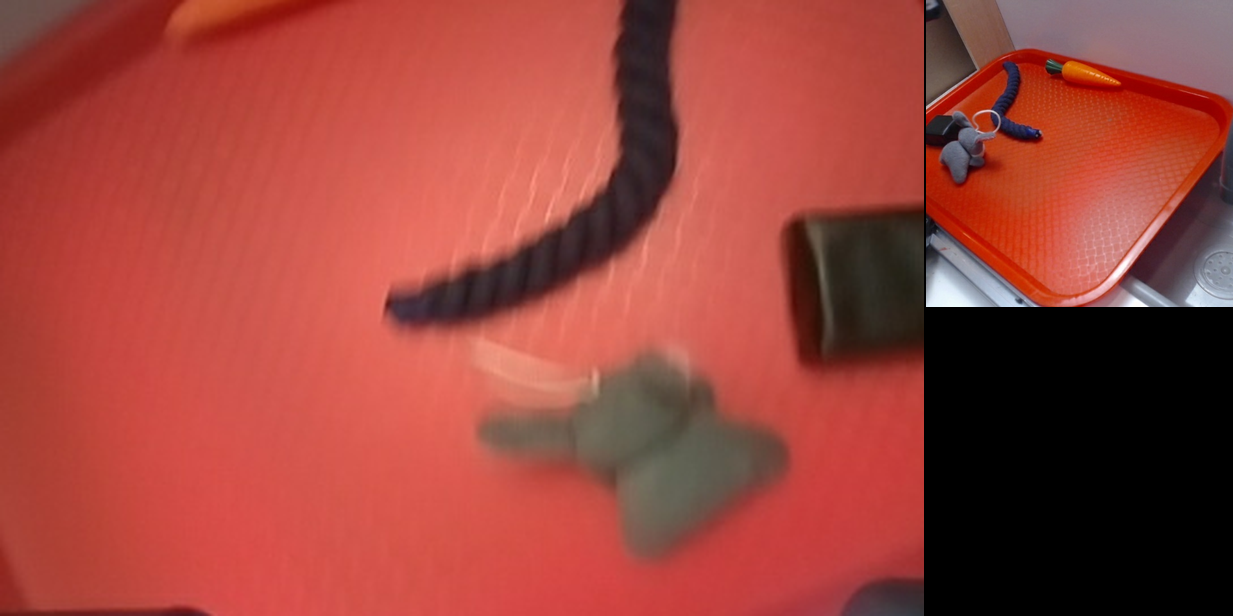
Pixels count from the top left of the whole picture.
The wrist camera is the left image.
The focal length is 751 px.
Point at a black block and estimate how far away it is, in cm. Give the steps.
Pixel: (880, 283)
Edges: (868, 210), (888, 353)
Apparent size = sqrt((888 - 868)**2 + (353 - 210)**2) = 144 px
Real size ~ 4.3 cm
Distance = focal length * real size / apparent size = 751 * 4.3 / 144 = 22.4 cm
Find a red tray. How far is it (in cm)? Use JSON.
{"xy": [92, 399], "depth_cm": 27.2}
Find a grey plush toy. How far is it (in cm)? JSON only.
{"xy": [647, 442], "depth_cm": 21.7}
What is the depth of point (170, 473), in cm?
26.8
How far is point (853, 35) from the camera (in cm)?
22.9
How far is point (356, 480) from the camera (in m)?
0.258
